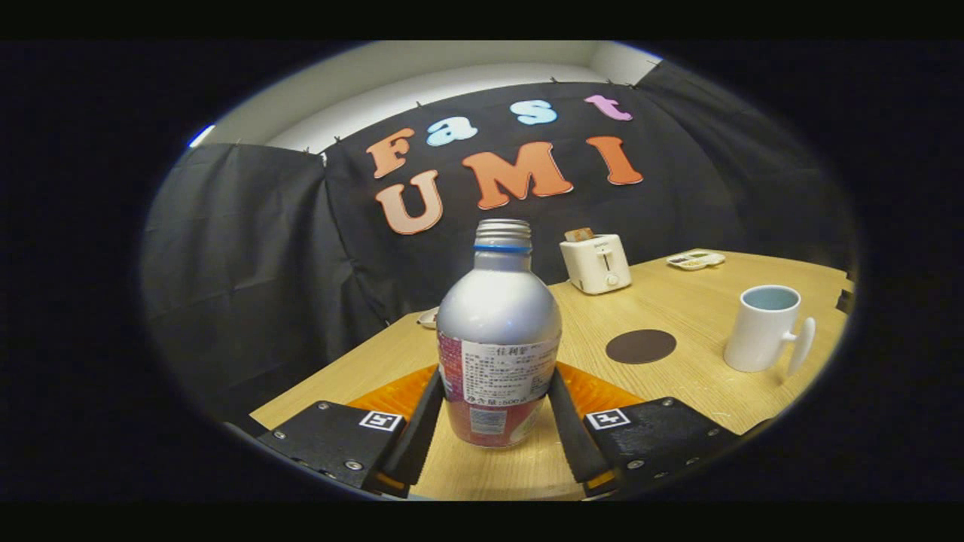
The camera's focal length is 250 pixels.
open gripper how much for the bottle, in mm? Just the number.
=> 60
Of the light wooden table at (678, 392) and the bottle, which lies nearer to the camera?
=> bottle
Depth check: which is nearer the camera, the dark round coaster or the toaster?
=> dark round coaster
